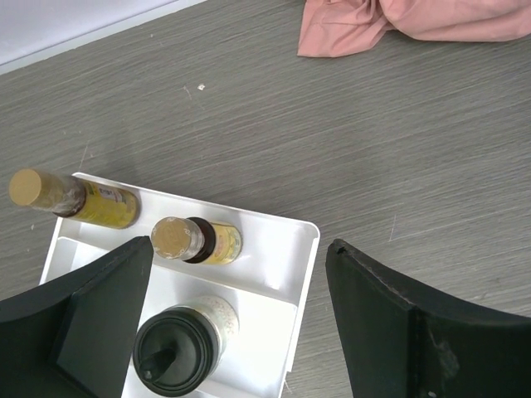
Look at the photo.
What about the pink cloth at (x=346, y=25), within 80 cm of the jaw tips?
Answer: Yes
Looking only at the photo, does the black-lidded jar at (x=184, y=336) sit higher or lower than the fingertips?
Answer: The black-lidded jar at (x=184, y=336) is lower in the photo.
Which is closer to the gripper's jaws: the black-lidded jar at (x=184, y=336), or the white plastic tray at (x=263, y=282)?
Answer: For the black-lidded jar at (x=184, y=336) versus the white plastic tray, the item nearer the tool tip is the black-lidded jar.
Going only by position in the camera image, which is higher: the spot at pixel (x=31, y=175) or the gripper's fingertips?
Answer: In the camera image, the spot at pixel (x=31, y=175) appears higher than the gripper's fingertips.
